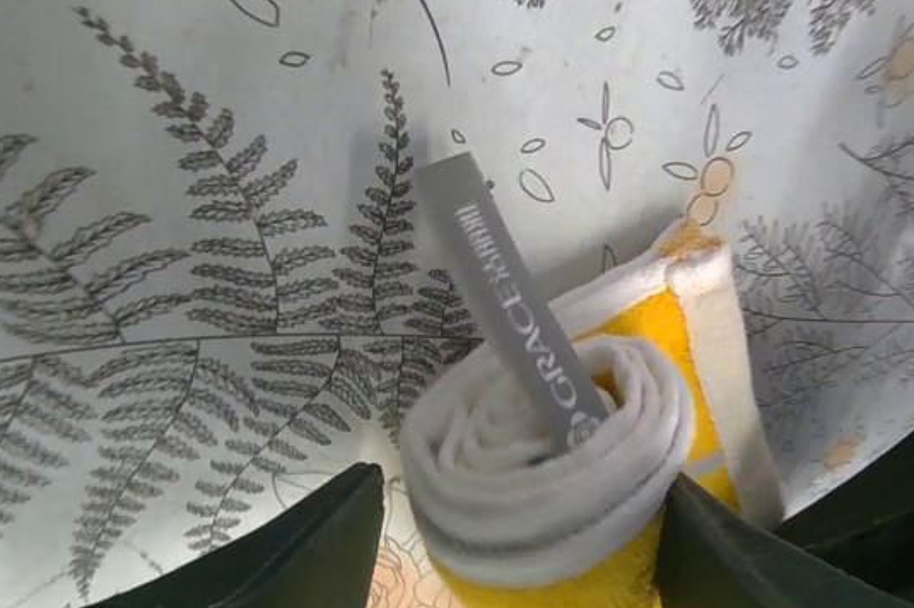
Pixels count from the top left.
the cloth at pixel (540, 521) horizontal offset from tool tip - 5 millimetres right
tool tip to the grey label at pixel (509, 309) - 41 millimetres
measured depth of the cloth at pixel (540, 521) - 121 millimetres
